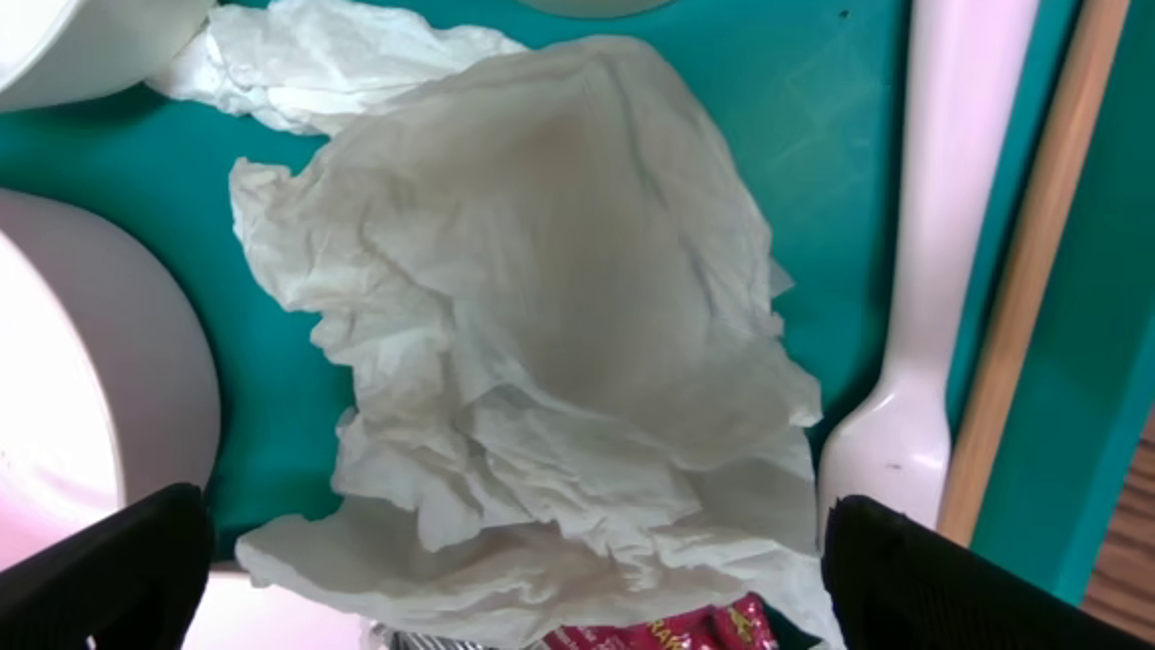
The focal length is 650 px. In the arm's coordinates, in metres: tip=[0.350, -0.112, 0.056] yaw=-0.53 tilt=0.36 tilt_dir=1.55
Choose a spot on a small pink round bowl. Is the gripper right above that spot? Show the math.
Small pink round bowl: pixel (52, 384)
Spot straight below the gripper: (533, 474)
Gap right in the picture ~ -0.141 m
Gap up in the picture ~ -0.004 m
Picture right, in the arm's axes = (cos(yaw), sin(yaw)) = (cos(-0.53), sin(-0.53)) = (0.863, -0.506)
Picture up, in the arm's axes = (-sin(yaw), cos(yaw)) = (0.506, 0.863)
Move = gap right * picture right + gap up * picture up = -0.141 * (0.863, -0.506) + (-0.004) * (0.506, 0.863) = (-0.124, 0.068) m
New position = tip + move = (0.350, -0.112) + (-0.124, 0.068) = (0.226, -0.044) m
Length of the move = sqrt((-0.124)**2 + 0.068**2) = 0.141 m
Lined up (within 0.02 m)? 0.141 >= 0.02, so no
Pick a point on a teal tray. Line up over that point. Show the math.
Teal tray: pixel (782, 40)
Spot straight below the gripper: (533, 474)
Gap right in the picture ~ 0.044 m
Gap up in the picture ~ 0.080 m
Picture right, in the arm's axes = (cos(yaw), sin(yaw)) = (cos(-0.53), sin(-0.53)) = (0.863, -0.506)
Picture up, in the arm's axes = (-sin(yaw), cos(yaw)) = (0.506, 0.863)
Move = gap right * picture right + gap up * picture up = 0.044 * (0.863, -0.506) + 0.080 * (0.506, 0.863) = (0.078, 0.047) m
New position = tip + move = (0.350, -0.112) + (0.078, 0.047) = (0.428, -0.065) m
Length of the move = sqrt(0.078**2 + 0.047**2) = 0.091 m
Lined up before moving (within 0.02 m)? 0.091 >= 0.02, so no
